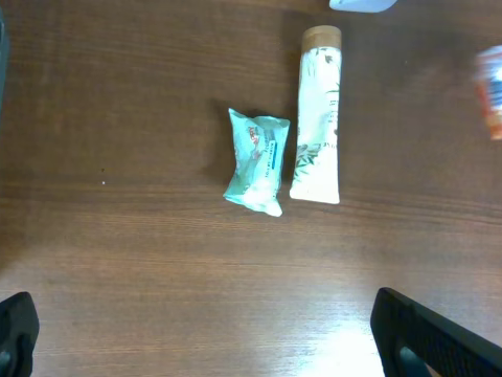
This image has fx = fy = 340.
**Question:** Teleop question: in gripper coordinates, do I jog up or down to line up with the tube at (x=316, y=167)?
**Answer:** Down.

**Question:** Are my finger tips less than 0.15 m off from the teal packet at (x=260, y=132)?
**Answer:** Nope.

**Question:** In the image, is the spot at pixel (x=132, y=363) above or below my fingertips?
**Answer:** Below.

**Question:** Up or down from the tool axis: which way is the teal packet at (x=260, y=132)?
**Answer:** Down.

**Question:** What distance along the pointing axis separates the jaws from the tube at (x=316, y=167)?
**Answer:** 30.0 cm.

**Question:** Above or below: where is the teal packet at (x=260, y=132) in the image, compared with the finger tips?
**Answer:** Above.

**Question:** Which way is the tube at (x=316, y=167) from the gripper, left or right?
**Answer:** Right.

